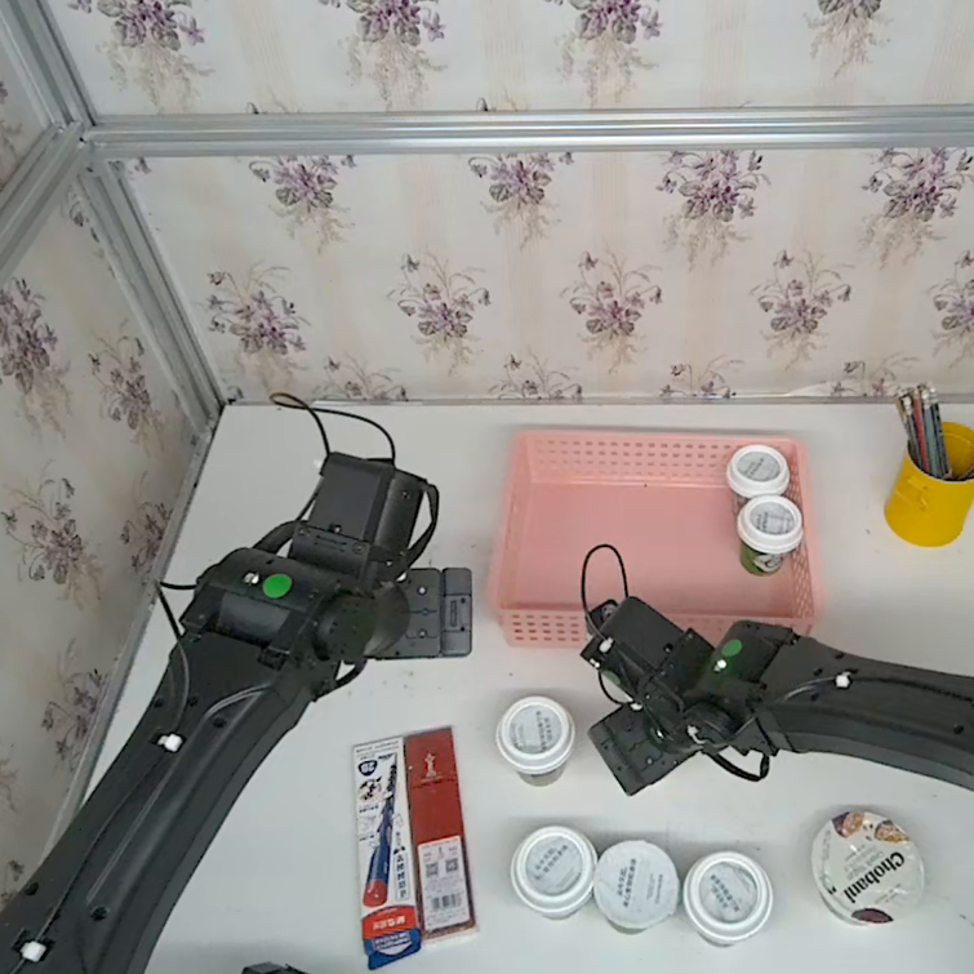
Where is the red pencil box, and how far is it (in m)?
(443, 863), 0.843 m
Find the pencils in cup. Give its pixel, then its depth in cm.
(925, 425), 101.0 cm
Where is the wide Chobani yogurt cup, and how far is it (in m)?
(868, 867), 0.808 m
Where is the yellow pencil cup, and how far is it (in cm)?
(919, 508), 103.2 cm
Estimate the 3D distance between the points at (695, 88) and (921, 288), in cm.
38.4
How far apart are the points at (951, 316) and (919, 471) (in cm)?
28.5
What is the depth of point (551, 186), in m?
1.045
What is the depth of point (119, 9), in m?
0.883
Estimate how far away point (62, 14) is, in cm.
88.3
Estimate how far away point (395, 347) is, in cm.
119.9
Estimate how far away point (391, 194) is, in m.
1.046
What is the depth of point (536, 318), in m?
1.172
